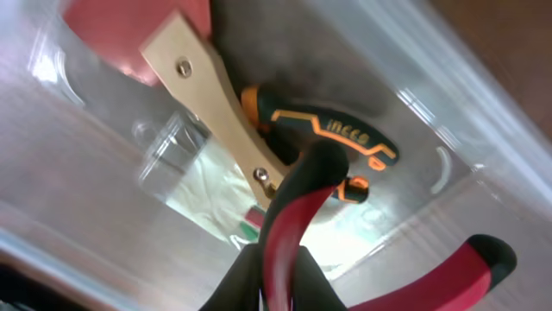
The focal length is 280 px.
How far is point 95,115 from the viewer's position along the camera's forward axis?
8.18 inches

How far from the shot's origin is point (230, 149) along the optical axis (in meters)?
0.16

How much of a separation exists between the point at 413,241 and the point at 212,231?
0.550 ft

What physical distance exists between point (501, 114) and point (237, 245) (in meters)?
0.20

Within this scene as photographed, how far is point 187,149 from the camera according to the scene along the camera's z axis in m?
0.18

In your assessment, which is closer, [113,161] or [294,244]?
[294,244]

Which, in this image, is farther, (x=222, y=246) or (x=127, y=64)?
(x=222, y=246)

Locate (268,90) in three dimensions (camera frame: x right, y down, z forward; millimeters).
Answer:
(-3, -43, 189)

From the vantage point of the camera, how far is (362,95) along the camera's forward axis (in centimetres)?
18.5

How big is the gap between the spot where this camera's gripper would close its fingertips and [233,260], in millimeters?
184

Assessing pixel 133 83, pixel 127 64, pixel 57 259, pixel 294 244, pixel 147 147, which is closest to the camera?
pixel 294 244

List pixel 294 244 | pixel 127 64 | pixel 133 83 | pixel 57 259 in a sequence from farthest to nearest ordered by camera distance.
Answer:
pixel 57 259, pixel 133 83, pixel 127 64, pixel 294 244

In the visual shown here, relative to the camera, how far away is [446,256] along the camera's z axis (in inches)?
9.44

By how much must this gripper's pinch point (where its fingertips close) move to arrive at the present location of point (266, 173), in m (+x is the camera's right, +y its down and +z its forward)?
(-0.004, -0.024, 0.067)

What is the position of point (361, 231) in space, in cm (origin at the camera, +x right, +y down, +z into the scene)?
(7.5, 6.5, 23.6)

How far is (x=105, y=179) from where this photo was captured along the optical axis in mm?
233

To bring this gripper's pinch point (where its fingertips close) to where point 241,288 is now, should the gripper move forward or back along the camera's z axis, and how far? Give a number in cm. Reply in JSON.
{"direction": "back", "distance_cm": 3.1}

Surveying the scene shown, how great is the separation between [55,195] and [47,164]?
0.105ft

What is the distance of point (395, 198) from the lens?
0.716 ft

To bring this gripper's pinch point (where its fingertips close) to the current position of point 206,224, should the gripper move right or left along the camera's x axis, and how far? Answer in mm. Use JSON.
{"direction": "left", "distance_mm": 46}

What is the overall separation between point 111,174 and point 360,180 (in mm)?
197

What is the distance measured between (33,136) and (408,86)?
0.931ft

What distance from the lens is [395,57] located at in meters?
0.17

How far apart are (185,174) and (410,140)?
0.16 metres

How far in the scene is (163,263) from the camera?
0.27 meters

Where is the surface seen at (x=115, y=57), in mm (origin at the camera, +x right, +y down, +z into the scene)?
(-92, -56, 161)

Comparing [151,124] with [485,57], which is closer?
[485,57]
